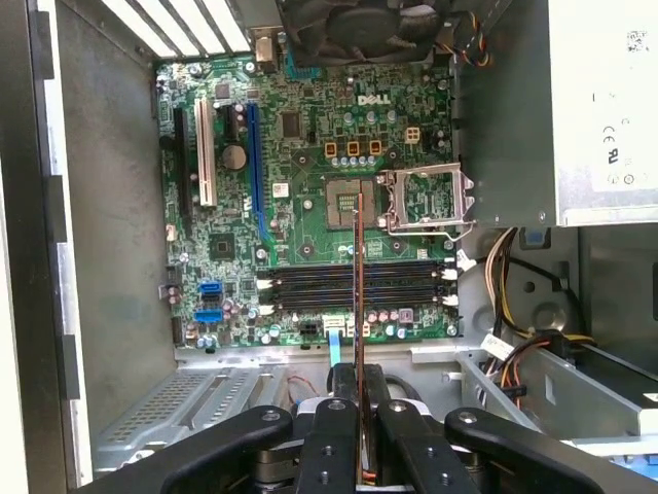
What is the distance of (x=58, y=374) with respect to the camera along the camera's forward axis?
196mm

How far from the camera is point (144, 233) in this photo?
0.317 metres

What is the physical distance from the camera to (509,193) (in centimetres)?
24.8

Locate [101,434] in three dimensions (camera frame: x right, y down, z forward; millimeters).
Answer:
(-138, 111, 244)

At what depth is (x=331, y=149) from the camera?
33.3cm

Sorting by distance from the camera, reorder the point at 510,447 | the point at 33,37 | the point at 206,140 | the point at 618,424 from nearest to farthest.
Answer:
1. the point at 510,447
2. the point at 33,37
3. the point at 618,424
4. the point at 206,140

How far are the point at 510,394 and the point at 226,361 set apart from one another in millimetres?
238

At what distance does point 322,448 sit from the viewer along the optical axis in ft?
0.293

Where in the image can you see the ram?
(359,298)

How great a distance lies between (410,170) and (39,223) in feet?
0.814

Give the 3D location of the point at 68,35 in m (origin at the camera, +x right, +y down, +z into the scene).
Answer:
(-0.155, -0.128, 0.238)

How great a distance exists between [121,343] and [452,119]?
12.19 inches

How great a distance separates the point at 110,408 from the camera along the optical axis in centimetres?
26.1

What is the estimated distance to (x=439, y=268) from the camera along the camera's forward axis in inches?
12.89

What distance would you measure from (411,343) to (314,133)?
0.196 metres

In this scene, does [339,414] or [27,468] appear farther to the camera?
[27,468]

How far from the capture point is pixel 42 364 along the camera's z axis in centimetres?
19.2

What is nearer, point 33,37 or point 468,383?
point 33,37
